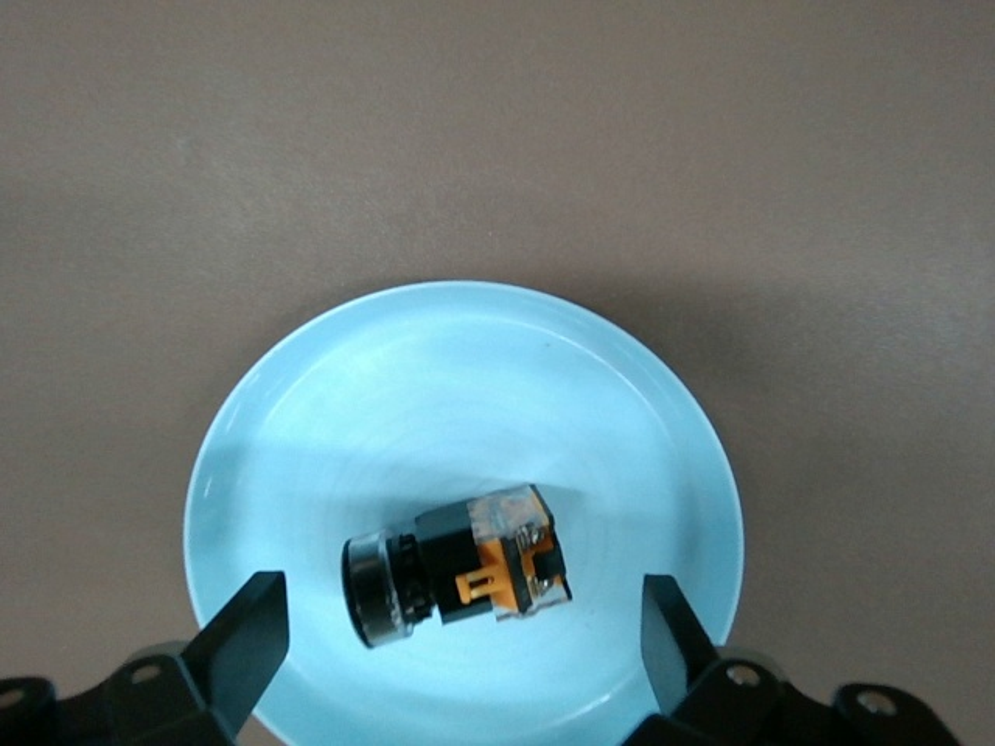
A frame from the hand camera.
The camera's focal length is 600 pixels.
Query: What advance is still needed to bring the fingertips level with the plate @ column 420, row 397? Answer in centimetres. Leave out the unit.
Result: 4.3
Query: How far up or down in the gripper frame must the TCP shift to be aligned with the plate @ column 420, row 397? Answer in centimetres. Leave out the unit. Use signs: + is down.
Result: -5.3
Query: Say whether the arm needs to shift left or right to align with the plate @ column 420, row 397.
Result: left
